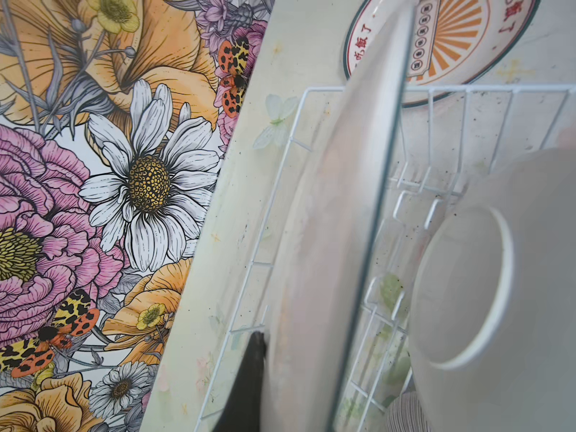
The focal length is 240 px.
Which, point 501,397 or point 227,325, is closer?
point 501,397

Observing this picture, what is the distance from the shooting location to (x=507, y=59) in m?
0.266

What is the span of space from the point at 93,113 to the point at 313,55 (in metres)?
0.366

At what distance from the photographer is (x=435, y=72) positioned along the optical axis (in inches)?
11.74

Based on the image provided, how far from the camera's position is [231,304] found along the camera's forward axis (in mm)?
453

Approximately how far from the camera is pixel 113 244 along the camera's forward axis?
0.429 metres

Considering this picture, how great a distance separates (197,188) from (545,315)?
52.4cm

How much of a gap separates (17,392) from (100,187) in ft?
1.167

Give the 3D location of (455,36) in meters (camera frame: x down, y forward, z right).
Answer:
(-0.197, 0.290, 0.195)

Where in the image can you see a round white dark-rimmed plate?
(329, 224)

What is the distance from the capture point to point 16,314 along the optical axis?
35.7 cm

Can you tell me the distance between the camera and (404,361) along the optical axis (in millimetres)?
285

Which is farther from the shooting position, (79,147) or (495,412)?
(79,147)

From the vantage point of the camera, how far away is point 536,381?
0.115 meters

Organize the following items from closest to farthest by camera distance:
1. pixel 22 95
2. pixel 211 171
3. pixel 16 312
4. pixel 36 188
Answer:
pixel 22 95, pixel 36 188, pixel 16 312, pixel 211 171

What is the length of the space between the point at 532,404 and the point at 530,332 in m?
0.028

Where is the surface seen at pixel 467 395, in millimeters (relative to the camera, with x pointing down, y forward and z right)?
(93, 144, 99)

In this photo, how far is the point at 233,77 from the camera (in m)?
0.506
